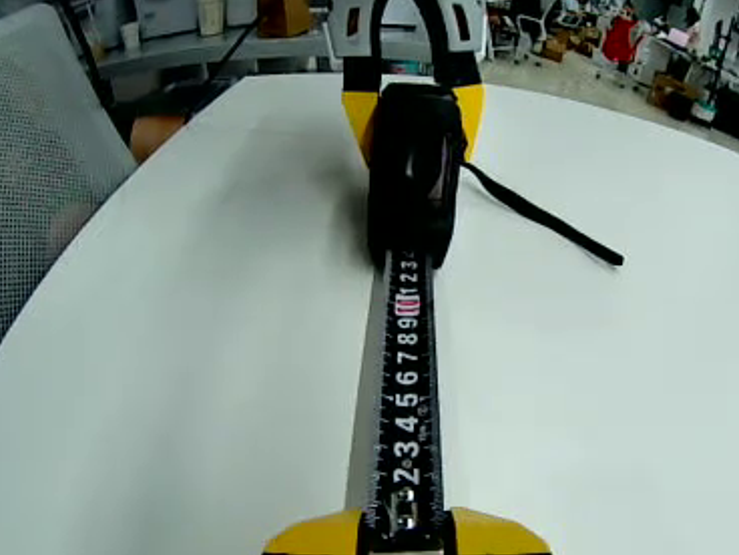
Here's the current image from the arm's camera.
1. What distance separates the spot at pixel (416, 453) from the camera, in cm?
12.8 centimetres
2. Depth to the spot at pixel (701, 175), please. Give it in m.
0.398 metres
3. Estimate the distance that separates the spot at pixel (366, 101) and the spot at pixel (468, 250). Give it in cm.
10.8 centimetres
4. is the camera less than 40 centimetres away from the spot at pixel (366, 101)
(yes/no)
Yes
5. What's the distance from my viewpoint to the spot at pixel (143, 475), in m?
0.139 metres
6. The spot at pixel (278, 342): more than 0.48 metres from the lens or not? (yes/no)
No
